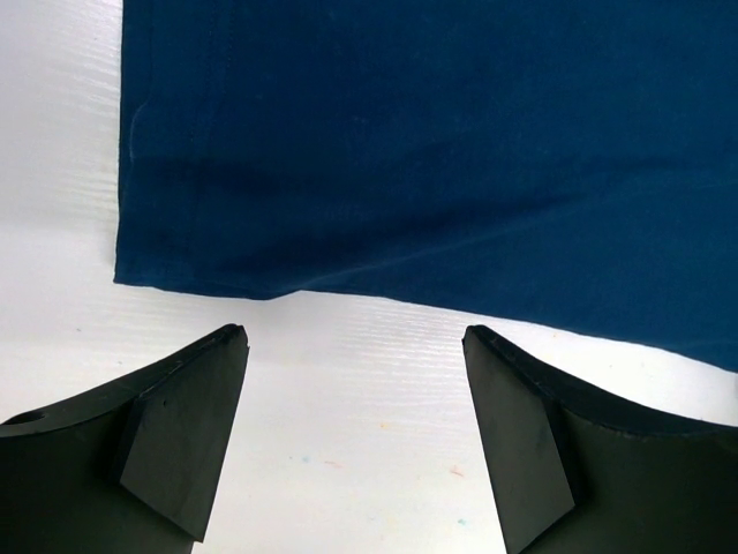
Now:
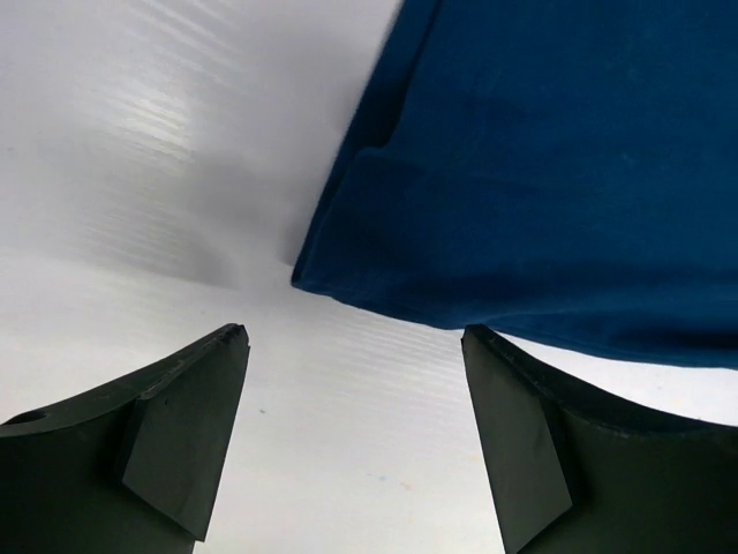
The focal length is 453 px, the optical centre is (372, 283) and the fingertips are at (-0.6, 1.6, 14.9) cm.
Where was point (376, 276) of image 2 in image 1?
[183, 262]
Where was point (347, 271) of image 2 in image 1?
[152, 260]
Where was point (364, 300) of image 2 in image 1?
[182, 284]
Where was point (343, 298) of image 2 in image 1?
[163, 286]
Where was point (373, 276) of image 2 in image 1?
[180, 262]
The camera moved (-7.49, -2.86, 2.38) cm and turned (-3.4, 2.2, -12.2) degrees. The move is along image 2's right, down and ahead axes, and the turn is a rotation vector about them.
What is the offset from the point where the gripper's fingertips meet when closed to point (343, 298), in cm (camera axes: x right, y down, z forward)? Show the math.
Same point in image 1: (163, 286)
Lens distortion: small
With the camera's turn undone = (163, 286) rotated by (3.4, -2.2, 12.2) degrees = (148, 212)
Parallax in x = 148 − 343 = -195 px
Pixels from centre = 148 − 372 = -224 px
Depth = (focal length × move right − pixels from centre × move ahead) ÷ parallax = (453 × (-7.49) − (-224) × 2.38) ÷ (-195) = (-3392.97 − (-533.12)) ÷ (-195) = -2859.85 ÷ (-195) = 14.7 cm
Right of the camera = (x − centre x) × depth ÷ focal length = (343 − 372) × 14.7 ÷ 453 = -0.9 cm
Down from the camera = (y − centre y) × depth ÷ focal length = (298 − 283) × 14.7 ÷ 453 = 0.5 cm
From the fingertips = (right, down, depth) − fingertips = (-0.9, 0.5, 14.7) − (-0.6, 1.6, 14.9) = (-0.3, -1.1, -0.2) cm
Between the fingers? maybe
